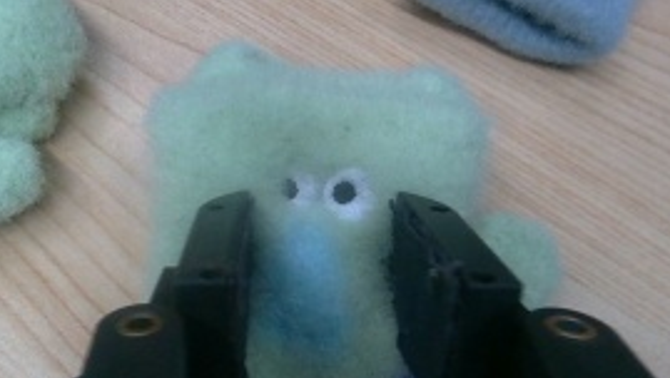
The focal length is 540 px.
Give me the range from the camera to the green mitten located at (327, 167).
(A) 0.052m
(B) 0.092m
B
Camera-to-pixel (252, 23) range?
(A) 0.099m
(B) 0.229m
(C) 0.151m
C
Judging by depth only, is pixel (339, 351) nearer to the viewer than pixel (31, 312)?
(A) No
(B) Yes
B
